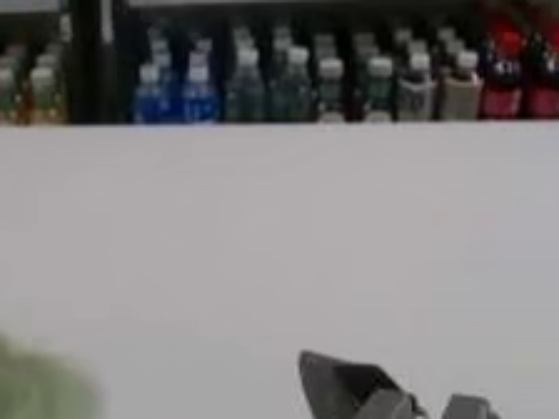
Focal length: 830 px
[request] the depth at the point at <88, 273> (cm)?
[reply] I'd say 48.1cm.
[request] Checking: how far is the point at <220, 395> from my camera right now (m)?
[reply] 0.403m.
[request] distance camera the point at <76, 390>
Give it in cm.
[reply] Its depth is about 39.7cm.
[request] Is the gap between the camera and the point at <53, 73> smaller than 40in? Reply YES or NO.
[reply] NO.
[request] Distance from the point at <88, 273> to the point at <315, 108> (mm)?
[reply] The distance is about 979mm.
